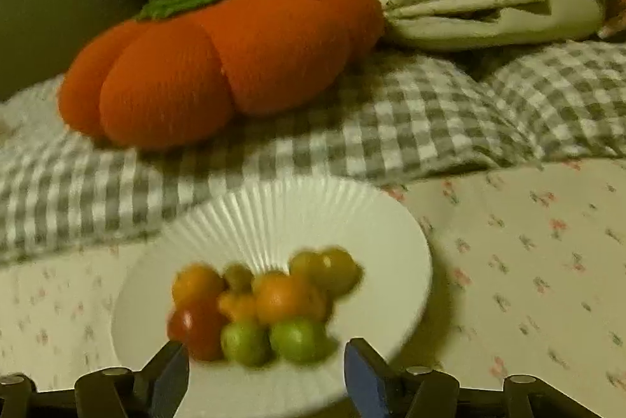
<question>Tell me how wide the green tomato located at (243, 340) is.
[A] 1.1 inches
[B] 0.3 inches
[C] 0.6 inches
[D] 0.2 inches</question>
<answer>[A] 1.1 inches</answer>
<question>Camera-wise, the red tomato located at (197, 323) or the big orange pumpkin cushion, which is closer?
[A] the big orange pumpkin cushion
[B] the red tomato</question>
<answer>[B] the red tomato</answer>
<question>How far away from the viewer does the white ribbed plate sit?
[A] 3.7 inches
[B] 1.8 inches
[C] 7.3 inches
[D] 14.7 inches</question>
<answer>[D] 14.7 inches</answer>
